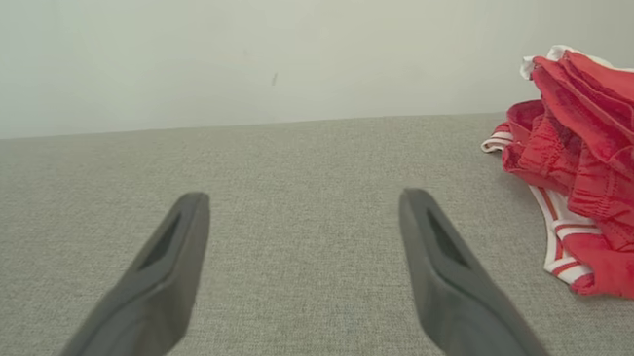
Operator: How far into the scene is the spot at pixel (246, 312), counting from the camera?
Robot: 24.4 centimetres
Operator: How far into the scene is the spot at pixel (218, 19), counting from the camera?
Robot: 60.1 centimetres
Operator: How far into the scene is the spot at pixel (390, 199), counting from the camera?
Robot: 32.0 centimetres
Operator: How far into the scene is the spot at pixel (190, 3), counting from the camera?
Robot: 59.6 centimetres
